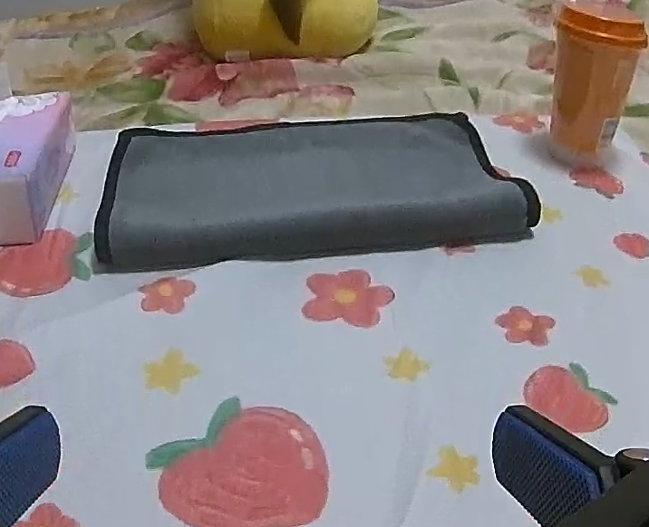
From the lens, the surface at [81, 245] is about 44cm away.
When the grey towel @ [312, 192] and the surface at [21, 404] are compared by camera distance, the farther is the grey towel @ [312, 192].
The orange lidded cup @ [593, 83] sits 51cm from the camera.
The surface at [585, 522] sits 8cm from the camera.
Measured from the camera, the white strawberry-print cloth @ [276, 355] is 36cm away.
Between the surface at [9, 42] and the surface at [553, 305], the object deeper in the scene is the surface at [9, 42].
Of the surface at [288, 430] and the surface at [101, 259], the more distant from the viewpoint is the surface at [101, 259].
